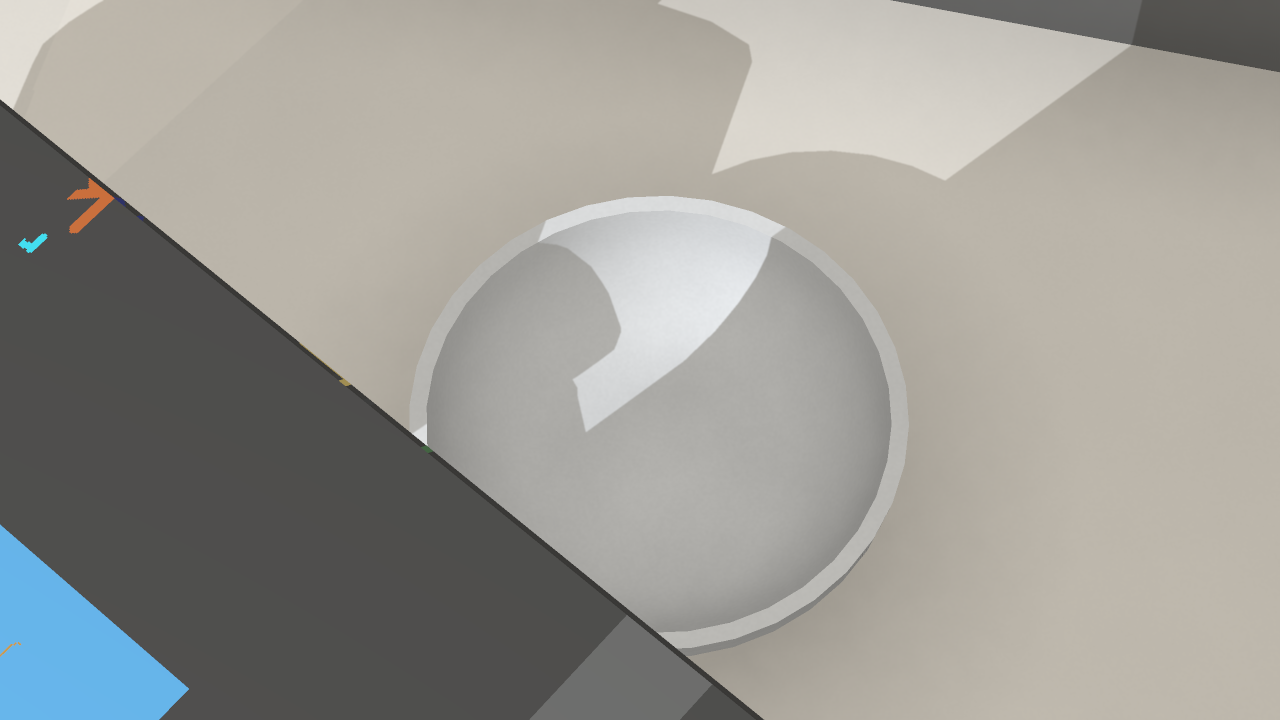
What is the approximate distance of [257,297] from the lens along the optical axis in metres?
0.60

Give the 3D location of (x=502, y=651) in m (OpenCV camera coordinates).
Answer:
(-0.015, 0.031, 0.338)

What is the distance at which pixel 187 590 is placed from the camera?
1.120ft

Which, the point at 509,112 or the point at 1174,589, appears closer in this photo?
the point at 1174,589

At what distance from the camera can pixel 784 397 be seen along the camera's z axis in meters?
0.58

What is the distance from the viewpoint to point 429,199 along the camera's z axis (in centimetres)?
60.5

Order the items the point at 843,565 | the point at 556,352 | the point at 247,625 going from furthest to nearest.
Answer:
the point at 556,352, the point at 843,565, the point at 247,625

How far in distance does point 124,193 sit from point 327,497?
0.894 ft

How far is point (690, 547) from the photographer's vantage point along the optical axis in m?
0.57

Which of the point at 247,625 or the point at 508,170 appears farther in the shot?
the point at 508,170

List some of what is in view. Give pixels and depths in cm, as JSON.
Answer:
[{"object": "bowl", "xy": [674, 409], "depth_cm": 58.1}]

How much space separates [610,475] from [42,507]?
0.778ft

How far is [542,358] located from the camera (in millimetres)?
581

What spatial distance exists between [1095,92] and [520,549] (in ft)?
0.97

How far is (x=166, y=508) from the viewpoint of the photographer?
1.134 ft

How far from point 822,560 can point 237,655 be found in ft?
0.76

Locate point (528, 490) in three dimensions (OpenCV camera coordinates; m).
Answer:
(-0.020, 0.023, 0.574)

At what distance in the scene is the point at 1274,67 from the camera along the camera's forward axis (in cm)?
61.4
